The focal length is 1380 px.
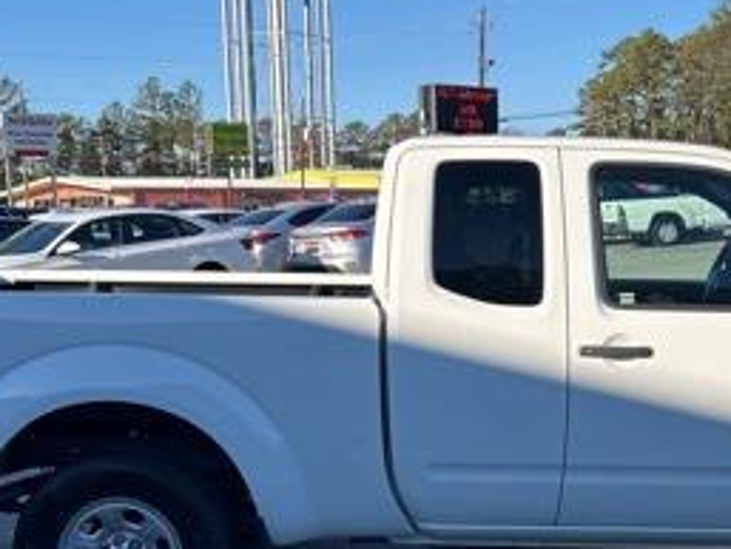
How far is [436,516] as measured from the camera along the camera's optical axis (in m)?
5.16

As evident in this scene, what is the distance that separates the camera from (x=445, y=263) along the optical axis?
5156 mm

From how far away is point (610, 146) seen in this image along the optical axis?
5.23m

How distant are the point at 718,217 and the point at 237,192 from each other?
73601 mm

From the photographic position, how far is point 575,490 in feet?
16.5

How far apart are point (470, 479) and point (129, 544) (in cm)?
135

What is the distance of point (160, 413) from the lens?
5.35 meters

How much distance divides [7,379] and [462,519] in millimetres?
1771

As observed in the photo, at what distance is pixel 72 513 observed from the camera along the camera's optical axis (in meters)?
5.29

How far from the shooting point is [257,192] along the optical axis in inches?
3185

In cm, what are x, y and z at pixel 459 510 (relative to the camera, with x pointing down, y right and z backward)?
(89, 35, -514)

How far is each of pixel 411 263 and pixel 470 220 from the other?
28 cm

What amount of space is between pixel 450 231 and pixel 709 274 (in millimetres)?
990

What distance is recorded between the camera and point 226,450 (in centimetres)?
516

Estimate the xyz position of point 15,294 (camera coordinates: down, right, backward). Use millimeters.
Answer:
(84, -1295, -5336)

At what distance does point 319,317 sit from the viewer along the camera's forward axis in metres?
5.13

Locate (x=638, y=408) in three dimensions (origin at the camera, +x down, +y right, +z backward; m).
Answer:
(0.48, 1.00, -4.96)

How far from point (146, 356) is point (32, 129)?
3986 centimetres
